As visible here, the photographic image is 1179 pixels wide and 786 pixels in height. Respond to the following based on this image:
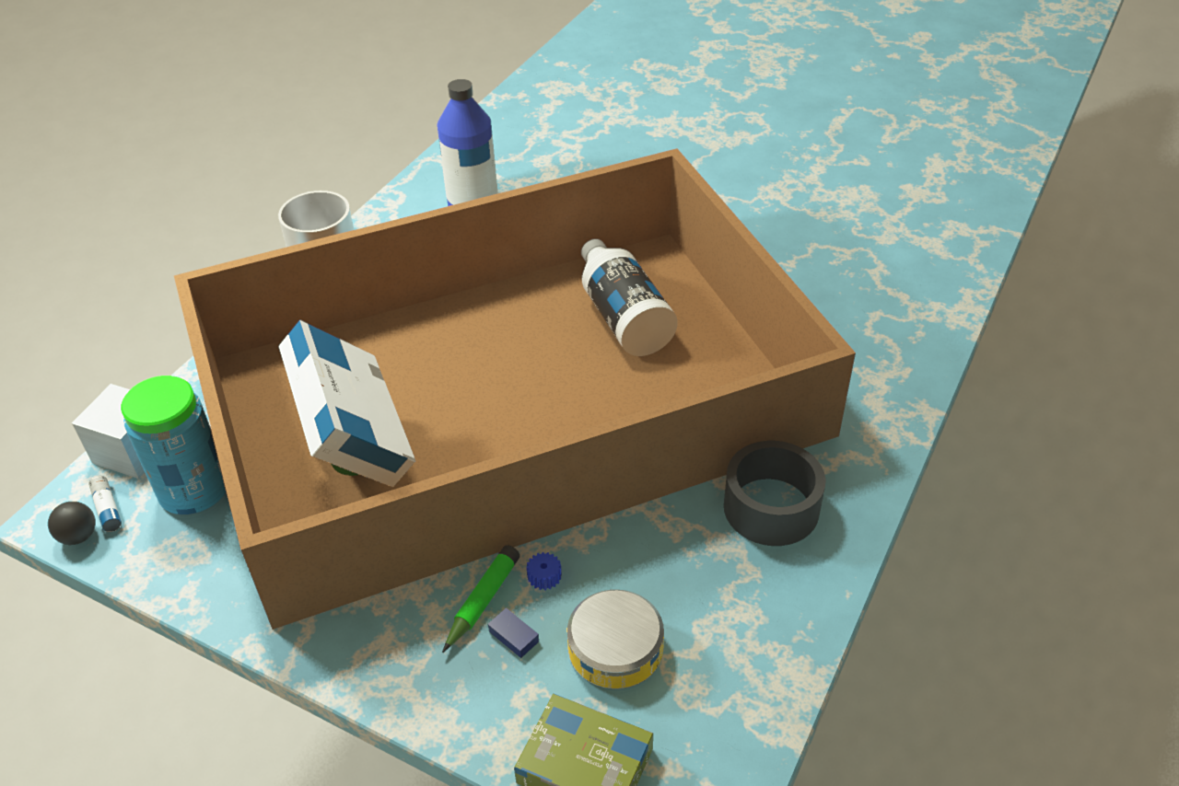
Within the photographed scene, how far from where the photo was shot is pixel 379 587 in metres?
1.049

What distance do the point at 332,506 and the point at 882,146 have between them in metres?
0.926

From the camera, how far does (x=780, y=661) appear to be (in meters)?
0.994

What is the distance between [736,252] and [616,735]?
57.6cm

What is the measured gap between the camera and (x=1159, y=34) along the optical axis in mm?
3147

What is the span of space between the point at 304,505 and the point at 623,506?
1.049ft

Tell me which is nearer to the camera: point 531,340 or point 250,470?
point 250,470

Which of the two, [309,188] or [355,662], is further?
[309,188]

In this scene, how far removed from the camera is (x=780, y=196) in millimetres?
1493

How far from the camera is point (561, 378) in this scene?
4.103 feet

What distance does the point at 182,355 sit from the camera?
2.282 metres

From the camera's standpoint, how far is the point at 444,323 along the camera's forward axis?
1321mm

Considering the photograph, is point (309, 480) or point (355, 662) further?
point (309, 480)

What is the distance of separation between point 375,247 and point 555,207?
21.9 cm

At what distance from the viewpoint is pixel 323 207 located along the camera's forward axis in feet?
4.510

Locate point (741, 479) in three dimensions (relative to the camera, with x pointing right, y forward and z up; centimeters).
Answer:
(15.2, 112.5, -8.7)

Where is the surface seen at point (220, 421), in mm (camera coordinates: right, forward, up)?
(-345, 1051, -26)
